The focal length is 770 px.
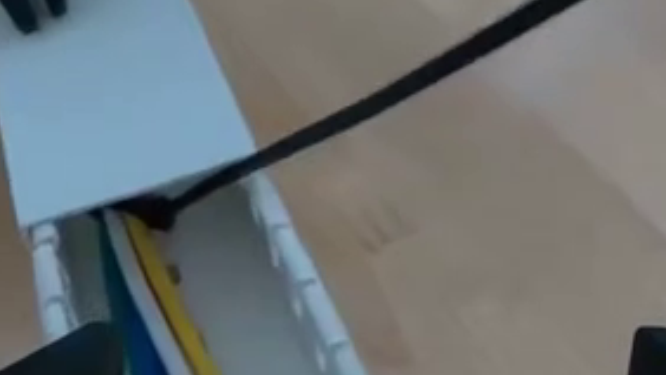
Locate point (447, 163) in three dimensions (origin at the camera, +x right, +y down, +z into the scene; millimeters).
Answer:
(33, -7, 225)

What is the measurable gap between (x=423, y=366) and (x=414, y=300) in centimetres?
1.9

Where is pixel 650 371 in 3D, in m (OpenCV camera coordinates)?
(0.042, 0.024, 0.102)

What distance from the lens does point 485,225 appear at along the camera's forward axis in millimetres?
210

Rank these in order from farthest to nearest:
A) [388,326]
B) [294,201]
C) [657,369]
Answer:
1. [294,201]
2. [388,326]
3. [657,369]

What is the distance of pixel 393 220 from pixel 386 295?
24 mm

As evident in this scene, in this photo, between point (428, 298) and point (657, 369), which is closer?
point (657, 369)

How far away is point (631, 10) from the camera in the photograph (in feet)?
0.88

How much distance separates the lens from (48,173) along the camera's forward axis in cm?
17.2

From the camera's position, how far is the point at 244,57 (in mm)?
256

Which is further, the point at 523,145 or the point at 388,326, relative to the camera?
the point at 523,145

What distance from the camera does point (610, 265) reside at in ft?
0.66

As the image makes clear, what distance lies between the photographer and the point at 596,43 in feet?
0.85

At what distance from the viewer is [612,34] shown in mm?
260

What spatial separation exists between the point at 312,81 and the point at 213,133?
0.251 ft

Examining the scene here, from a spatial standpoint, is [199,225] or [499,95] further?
[499,95]

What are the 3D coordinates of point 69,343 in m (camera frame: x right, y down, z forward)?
(-0.033, 0.019, 0.094)

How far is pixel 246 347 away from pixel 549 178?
0.10m

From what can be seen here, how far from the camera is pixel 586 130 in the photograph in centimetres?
23.3

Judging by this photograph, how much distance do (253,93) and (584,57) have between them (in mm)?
107

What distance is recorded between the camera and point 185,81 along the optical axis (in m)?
0.19

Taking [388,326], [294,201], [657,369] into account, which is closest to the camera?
[657,369]
